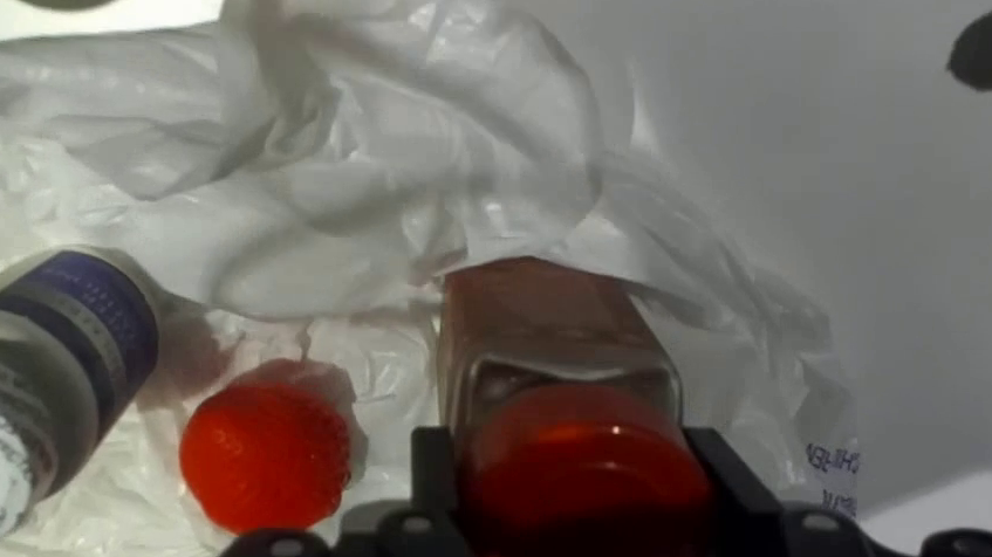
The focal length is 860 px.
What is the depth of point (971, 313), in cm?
24.5
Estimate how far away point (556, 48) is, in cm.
21.1
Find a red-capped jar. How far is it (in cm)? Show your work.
Position in the image: (587, 503)
Endpoints: (459, 463), (678, 425)
Size in pixels = sqrt((678 - 459)**2 + (463 - 425)**2) = 222 px
Real size ~ 3.9 cm
Depth = focal length * real size / size in pixels = 860 * 3.9 / 222 = 15.1 cm
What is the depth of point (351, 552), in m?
0.126
